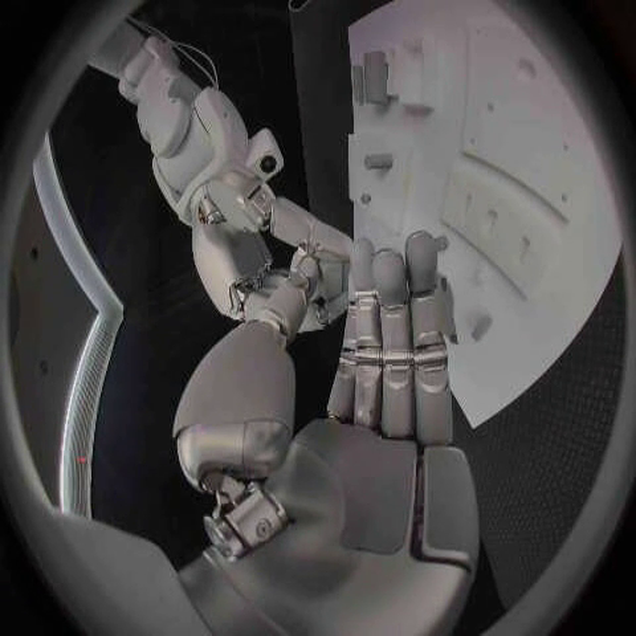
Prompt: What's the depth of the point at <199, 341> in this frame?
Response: around 81.7 cm

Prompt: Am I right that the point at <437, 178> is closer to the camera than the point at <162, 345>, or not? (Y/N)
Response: Y

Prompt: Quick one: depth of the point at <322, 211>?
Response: around 49.1 cm

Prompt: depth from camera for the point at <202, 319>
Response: around 89.7 cm

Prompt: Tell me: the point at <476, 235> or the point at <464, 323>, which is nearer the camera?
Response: the point at <476, 235>

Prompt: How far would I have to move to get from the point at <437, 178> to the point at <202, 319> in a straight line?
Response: around 110.8 cm

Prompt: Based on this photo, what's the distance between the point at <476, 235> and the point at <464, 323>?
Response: around 8.8 cm

